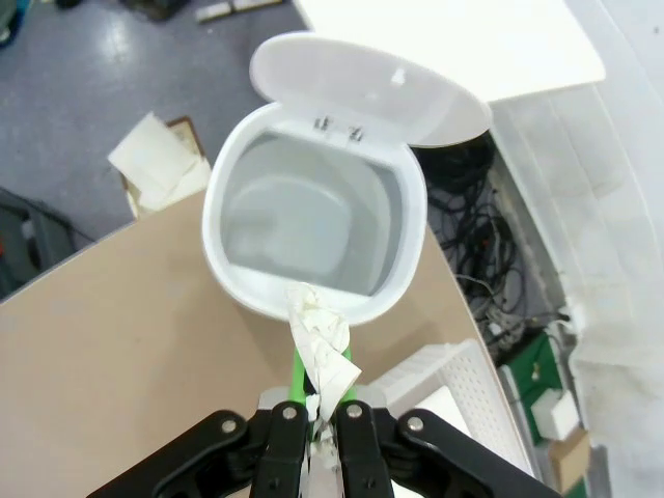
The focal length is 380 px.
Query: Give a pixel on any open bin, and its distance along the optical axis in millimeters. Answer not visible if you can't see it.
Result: (311,223), 354 millimetres
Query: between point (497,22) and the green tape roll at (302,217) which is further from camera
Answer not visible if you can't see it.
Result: not visible
